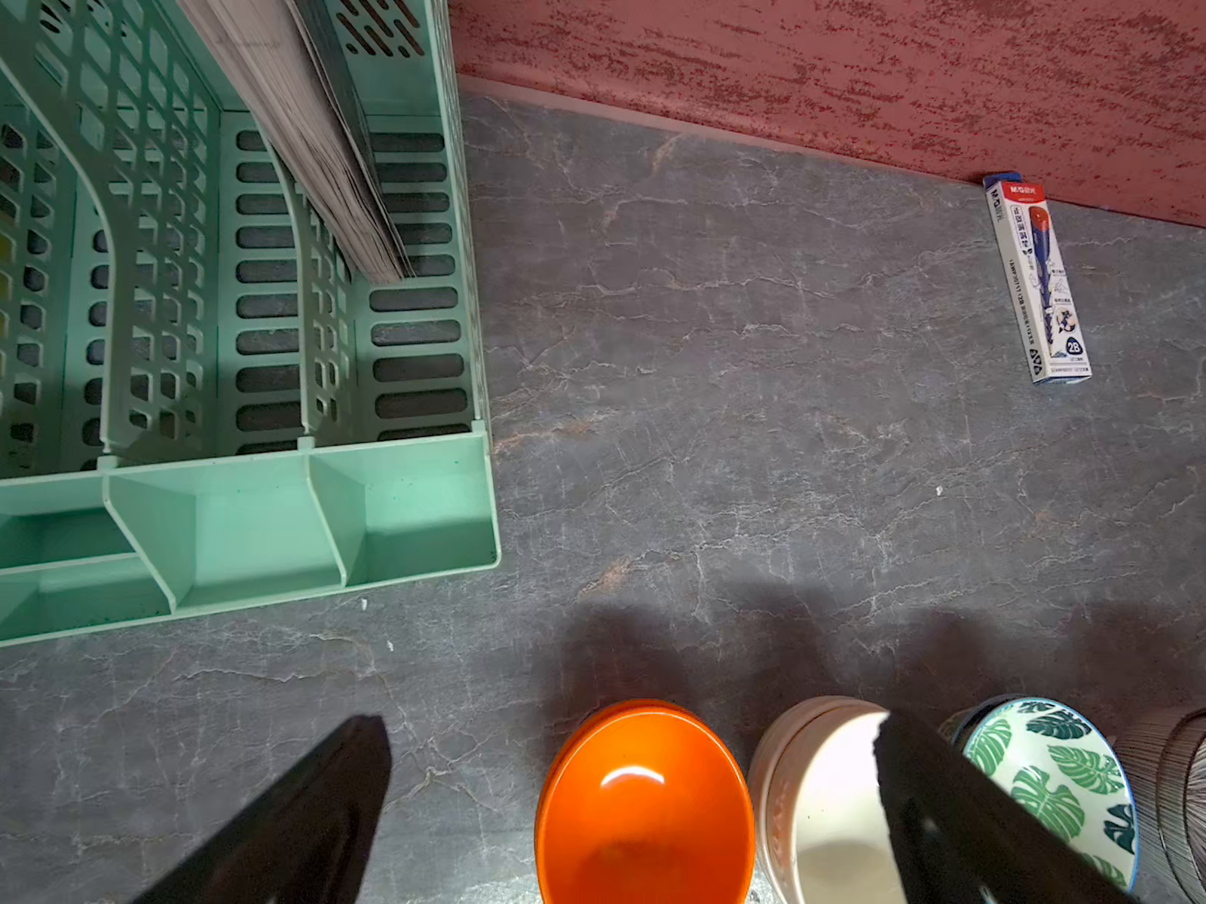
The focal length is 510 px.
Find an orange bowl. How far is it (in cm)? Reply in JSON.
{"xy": [642, 823], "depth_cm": 29.6}
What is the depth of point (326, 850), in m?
0.080
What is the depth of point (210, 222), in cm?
32.5
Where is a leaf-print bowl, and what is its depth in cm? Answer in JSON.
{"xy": [1034, 745], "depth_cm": 33.8}
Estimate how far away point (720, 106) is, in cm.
44.8
